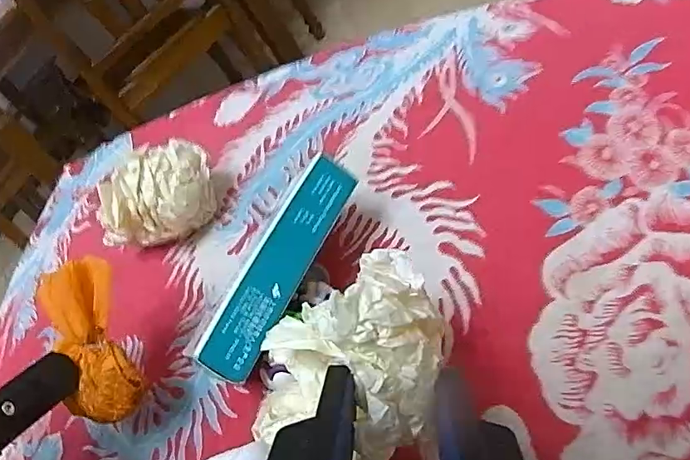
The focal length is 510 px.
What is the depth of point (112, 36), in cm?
88.6
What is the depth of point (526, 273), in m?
0.18
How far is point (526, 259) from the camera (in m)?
0.18
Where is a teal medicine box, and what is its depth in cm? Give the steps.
Pixel: (308, 209)
Edges: (251, 253), (300, 282)
Size in pixels = sqrt((300 - 251)^2 + (282 - 253)^2) = 57 px
True size ≈ 2.0 cm
Distance from the camera = focal length * true size / size in pixels = 510 * 2.0 / 57 = 17.9 cm
